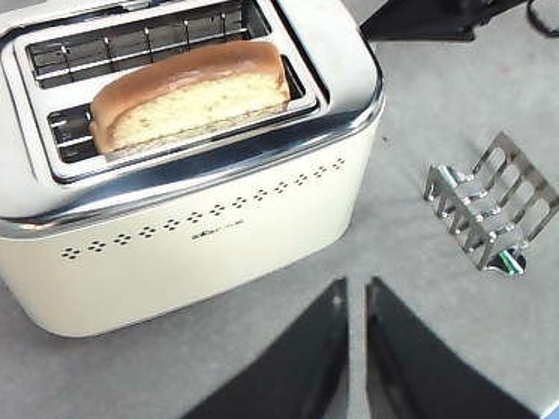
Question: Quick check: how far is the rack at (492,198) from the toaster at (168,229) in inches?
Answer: 12.2

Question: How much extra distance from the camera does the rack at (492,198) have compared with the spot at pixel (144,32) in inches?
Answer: 5.9

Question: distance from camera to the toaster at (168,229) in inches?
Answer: 15.4

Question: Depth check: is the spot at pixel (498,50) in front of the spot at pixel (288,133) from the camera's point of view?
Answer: no

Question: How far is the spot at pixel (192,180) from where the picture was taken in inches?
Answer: 14.4

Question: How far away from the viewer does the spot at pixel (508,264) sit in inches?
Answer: 21.5

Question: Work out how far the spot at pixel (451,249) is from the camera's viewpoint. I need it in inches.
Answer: 21.8

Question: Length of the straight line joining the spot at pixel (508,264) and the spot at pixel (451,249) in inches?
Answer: 1.9

